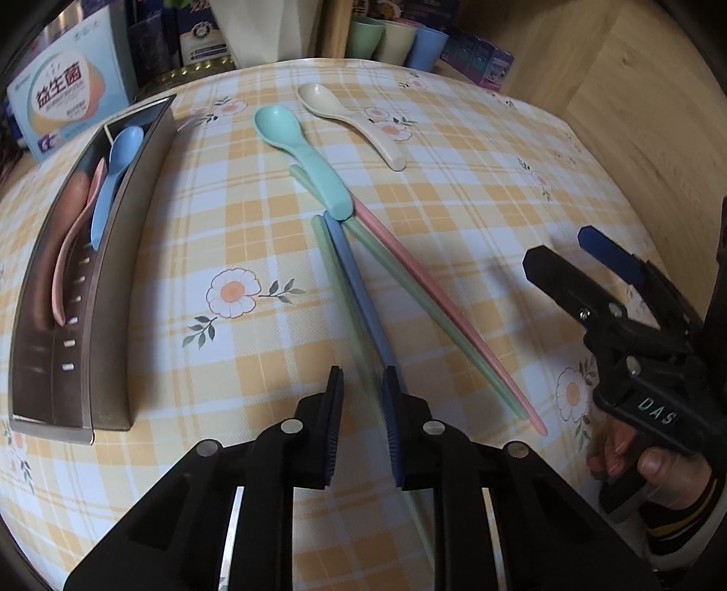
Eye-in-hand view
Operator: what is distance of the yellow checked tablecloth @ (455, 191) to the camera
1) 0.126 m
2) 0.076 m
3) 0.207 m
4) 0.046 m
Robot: 3) 0.207 m
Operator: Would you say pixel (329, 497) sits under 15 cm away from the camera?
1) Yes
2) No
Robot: 1) Yes
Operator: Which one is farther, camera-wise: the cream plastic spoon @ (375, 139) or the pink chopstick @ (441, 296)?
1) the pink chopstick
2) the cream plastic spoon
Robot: 2) the cream plastic spoon
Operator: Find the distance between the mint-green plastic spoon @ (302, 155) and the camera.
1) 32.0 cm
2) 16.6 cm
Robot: 2) 16.6 cm
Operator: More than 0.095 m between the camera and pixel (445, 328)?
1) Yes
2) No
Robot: 1) Yes
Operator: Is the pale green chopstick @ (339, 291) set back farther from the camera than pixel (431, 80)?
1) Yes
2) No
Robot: 2) No
